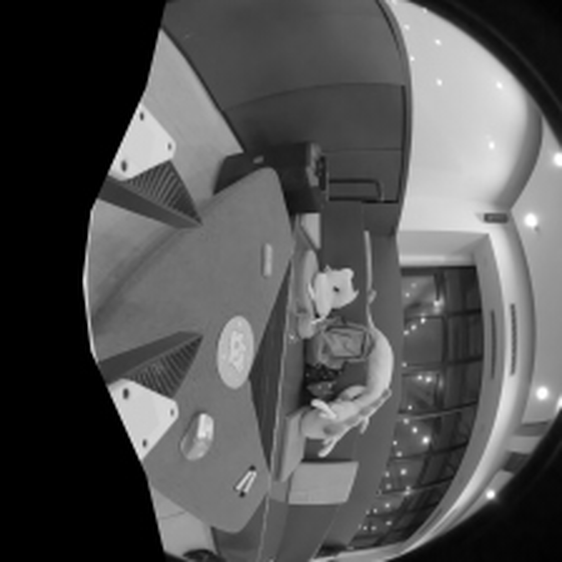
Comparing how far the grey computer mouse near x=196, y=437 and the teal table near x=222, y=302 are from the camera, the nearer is the grey computer mouse.
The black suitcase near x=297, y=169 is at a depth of 907mm.
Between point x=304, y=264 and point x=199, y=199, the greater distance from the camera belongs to point x=304, y=264.
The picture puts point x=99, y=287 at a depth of 536mm.
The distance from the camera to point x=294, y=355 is 1148mm.
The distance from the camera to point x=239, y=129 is 1165mm.
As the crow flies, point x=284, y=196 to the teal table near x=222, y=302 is 700mm.
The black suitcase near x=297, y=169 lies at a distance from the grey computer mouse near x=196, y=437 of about 1036mm.
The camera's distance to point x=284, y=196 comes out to 1023mm.
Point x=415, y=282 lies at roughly 2694mm from the camera.
